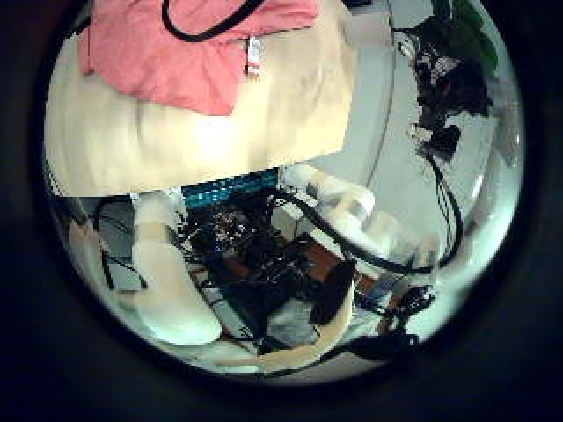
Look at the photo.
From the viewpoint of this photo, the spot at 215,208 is 14.3 inches away.
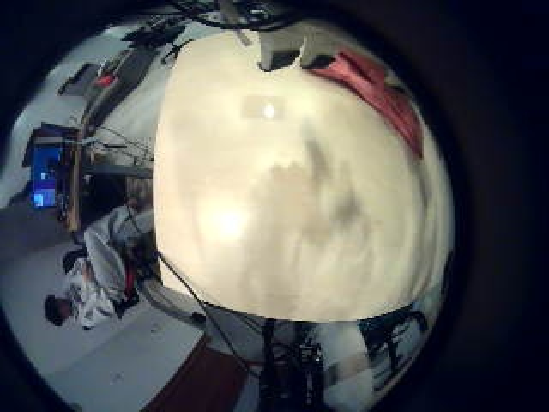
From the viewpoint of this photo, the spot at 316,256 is 6.2 inches away.
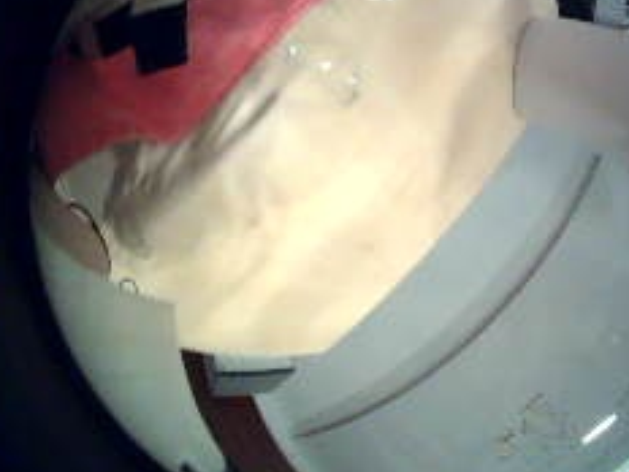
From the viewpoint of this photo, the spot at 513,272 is 18.1 inches away.
